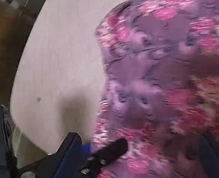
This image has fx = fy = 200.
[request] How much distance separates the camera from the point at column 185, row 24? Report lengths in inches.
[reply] 8.1 in.
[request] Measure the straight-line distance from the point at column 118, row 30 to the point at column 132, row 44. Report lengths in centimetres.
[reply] 3.6 cm.
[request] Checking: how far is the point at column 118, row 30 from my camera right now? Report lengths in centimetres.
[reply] 27.6 cm.
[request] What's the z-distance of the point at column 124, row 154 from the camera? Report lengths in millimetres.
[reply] 225 mm.
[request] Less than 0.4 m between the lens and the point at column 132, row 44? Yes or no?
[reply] Yes.
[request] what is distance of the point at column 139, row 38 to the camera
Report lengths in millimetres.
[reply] 247 mm.
